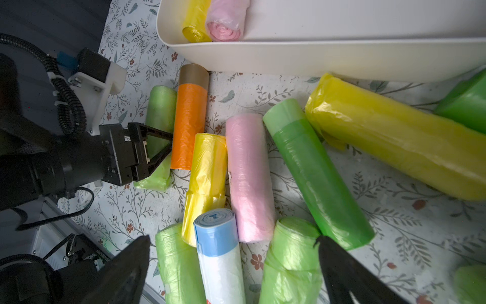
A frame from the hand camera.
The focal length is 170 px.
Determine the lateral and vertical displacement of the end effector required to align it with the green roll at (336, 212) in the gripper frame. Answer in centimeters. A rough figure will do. 9 centimeters right, 3 centimeters down
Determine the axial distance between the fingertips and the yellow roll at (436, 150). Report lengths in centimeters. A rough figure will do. 5 centimeters
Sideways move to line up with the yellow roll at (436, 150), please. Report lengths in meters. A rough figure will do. 0.15 meters right
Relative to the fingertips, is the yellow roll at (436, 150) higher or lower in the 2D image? higher
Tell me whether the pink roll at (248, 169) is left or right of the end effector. right
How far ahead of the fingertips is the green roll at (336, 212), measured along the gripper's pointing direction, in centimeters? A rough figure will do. 5 centimeters
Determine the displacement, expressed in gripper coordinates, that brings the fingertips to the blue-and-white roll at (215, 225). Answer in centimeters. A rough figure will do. 2 centimeters left, 5 centimeters down, 6 centimeters forward
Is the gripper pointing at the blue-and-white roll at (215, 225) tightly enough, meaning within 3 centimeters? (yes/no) no
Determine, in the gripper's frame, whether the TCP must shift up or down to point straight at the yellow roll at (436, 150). up
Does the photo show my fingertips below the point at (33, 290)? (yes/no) no
